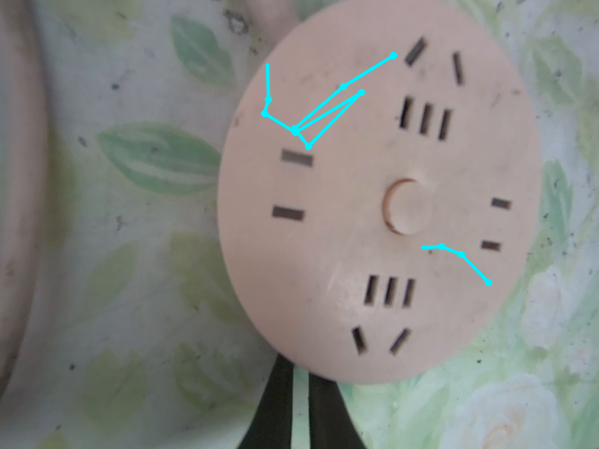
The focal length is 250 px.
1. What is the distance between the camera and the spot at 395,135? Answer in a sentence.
Measured from the camera, the spot at 395,135 is 6.7 cm away.
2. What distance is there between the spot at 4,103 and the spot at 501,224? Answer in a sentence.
The spot at 4,103 and the spot at 501,224 are 14.5 cm apart.
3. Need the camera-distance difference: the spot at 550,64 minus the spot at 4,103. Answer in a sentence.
How much farther the spot at 550,64 is than the spot at 4,103 from the camera: 4.1 cm.
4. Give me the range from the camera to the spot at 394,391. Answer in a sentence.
The distance from the camera to the spot at 394,391 is 11.8 cm.
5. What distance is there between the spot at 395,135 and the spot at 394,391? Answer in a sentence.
The straight-line distance between the spot at 395,135 and the spot at 394,391 is 10.8 cm.
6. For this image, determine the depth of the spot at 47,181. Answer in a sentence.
The camera is separated from the spot at 47,181 by 7.2 cm.
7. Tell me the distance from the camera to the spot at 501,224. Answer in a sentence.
The camera is separated from the spot at 501,224 by 7.8 cm.
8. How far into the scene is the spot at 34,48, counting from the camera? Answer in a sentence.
The camera is separated from the spot at 34,48 by 6.5 cm.
